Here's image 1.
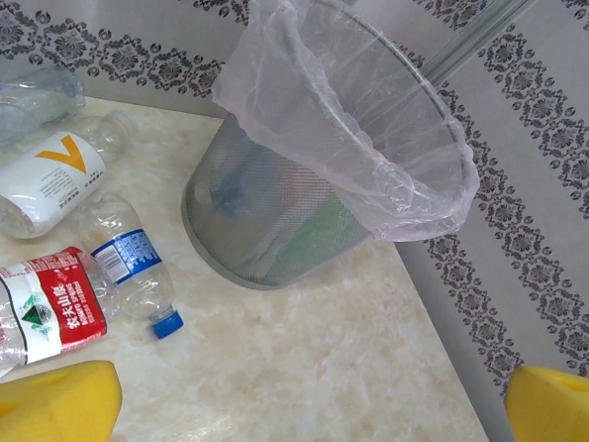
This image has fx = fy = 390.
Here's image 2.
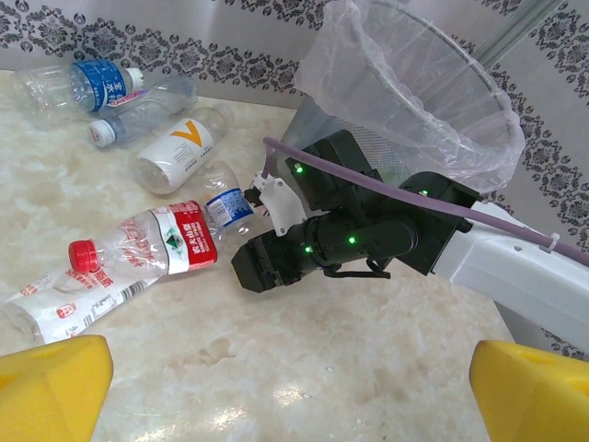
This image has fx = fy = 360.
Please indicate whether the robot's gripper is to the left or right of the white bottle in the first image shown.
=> right
